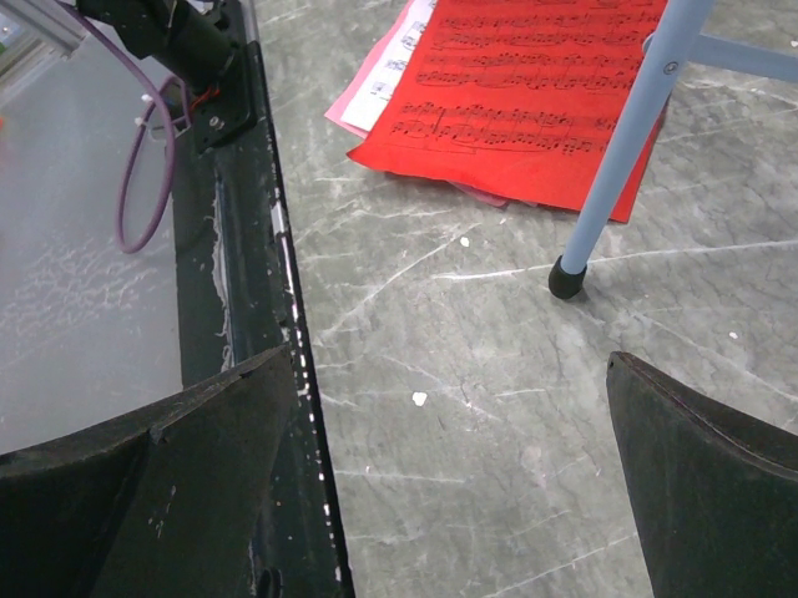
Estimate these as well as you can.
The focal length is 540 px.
Operator: Suppose someone exchanges the positions of the red page at pixel (498, 118) and the white page at pixel (369, 100); where would the red page at pixel (498, 118) sit relative to the white page at pixel (369, 100) in the photo, right or left?
Robot: left
Operator: Are both of these false from the camera's view: 'the white page at pixel (369, 100) is left of the gripper' and 'the gripper is right of the white page at pixel (369, 100)'?
Robot: no
